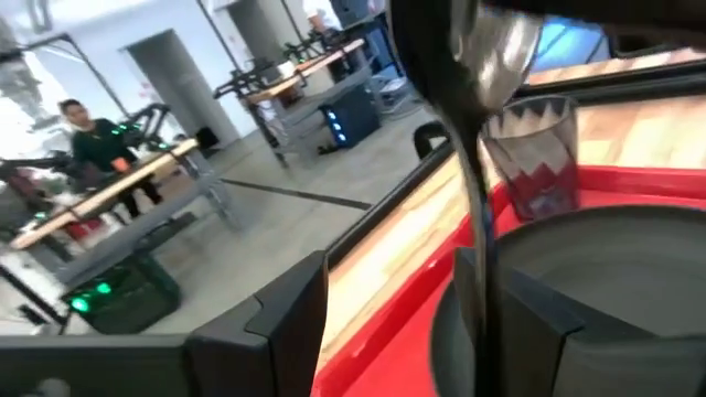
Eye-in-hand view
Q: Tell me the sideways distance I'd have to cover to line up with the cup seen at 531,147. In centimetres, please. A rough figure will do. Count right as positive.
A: 15
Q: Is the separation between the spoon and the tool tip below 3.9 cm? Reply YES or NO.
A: NO
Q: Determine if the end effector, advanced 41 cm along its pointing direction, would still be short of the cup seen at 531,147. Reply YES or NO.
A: NO
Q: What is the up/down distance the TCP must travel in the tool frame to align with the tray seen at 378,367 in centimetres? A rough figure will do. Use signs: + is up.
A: -20
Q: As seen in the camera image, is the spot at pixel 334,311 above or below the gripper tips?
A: below
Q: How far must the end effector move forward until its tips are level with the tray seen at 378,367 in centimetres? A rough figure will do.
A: 16
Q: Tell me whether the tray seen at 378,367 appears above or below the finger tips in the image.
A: below
